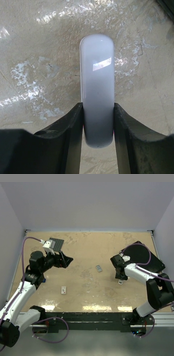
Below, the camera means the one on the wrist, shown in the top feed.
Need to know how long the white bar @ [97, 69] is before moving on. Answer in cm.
9.8 cm
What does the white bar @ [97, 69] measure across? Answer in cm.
2.8 cm
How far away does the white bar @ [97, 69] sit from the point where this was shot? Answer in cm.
11.7 cm
